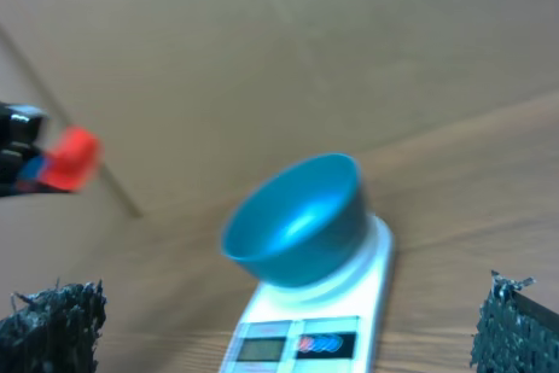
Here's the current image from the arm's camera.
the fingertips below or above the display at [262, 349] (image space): Above
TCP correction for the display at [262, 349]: Left 1 in and down 10 in
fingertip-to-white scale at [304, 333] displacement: Right 0 in, down 9 in and forward 7 in
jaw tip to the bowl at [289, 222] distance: 16 in
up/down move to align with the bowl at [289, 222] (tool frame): Down 8 in
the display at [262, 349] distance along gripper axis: 8 in
